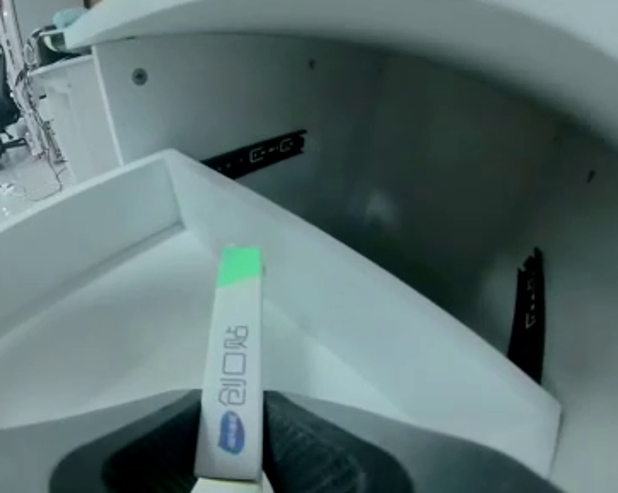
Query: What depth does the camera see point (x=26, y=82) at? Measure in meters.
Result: 0.630 m.
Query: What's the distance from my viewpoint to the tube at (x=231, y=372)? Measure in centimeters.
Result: 9.9 cm.
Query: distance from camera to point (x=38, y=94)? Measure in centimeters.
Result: 75.3 cm.
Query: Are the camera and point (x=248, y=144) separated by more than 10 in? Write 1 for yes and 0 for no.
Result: 1
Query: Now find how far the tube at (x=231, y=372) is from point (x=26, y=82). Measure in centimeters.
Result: 158.2 cm.
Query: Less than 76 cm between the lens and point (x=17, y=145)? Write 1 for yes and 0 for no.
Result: 0
